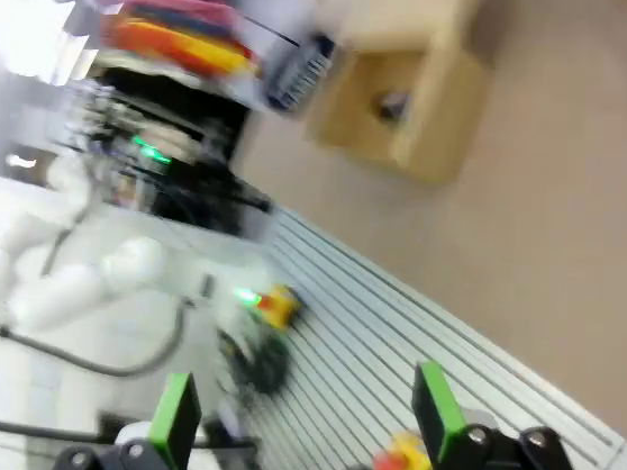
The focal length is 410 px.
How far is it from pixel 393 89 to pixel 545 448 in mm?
636

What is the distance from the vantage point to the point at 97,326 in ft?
6.145

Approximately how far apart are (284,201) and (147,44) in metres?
1.486

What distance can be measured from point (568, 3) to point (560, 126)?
0.186m

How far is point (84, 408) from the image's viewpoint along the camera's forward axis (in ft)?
6.446

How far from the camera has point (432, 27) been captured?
47.6cm

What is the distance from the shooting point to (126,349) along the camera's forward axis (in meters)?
1.986

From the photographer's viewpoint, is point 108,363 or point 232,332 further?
point 108,363

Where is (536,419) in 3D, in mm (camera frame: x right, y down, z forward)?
(291, 234, 432)

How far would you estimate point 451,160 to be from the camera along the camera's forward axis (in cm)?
49.1

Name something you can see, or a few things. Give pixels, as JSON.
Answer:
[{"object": "box", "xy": [412, 109]}]

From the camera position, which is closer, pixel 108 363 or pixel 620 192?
pixel 620 192

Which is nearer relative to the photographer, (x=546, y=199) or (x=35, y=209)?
(x=546, y=199)

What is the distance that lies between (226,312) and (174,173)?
1.966m

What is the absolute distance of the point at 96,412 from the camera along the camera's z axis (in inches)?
79.08

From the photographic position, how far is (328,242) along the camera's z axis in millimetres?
890

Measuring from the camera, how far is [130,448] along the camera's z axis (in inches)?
3.49

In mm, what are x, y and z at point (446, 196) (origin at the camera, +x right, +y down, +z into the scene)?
(170, -50, 499)
